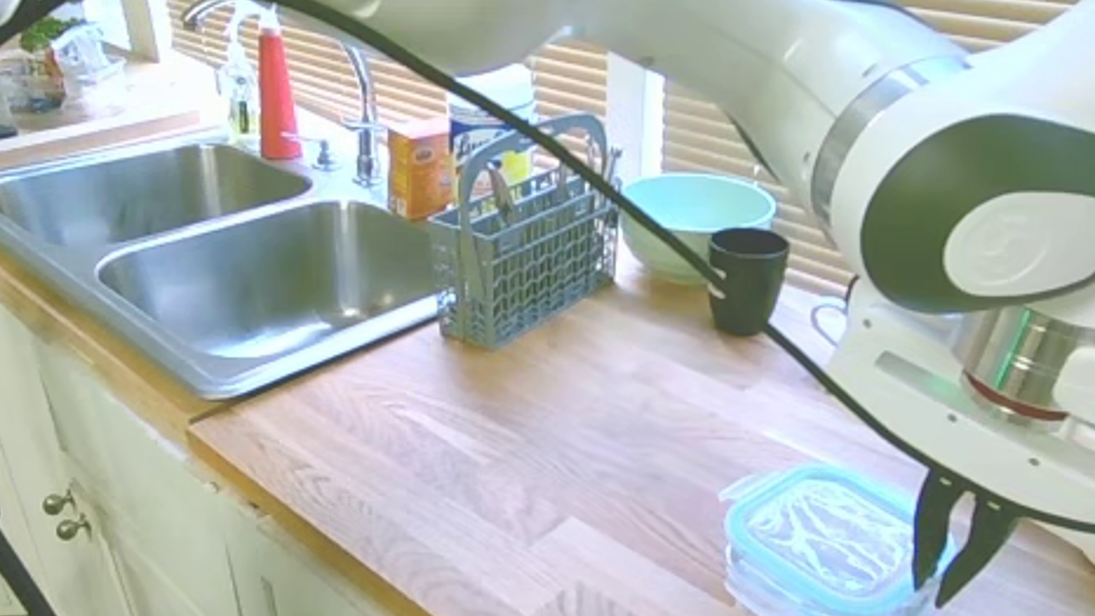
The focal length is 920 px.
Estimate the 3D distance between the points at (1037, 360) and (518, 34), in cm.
27.7
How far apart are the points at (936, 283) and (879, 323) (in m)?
0.15
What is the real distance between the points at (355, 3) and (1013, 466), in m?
0.38
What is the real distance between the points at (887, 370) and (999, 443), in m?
0.07
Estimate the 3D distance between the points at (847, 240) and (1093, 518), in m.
0.20
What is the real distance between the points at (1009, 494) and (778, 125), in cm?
22.6
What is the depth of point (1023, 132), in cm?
31.9
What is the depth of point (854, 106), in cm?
36.0
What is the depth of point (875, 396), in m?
0.51
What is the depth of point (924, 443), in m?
0.49
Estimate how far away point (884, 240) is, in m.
0.34
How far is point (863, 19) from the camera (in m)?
0.40
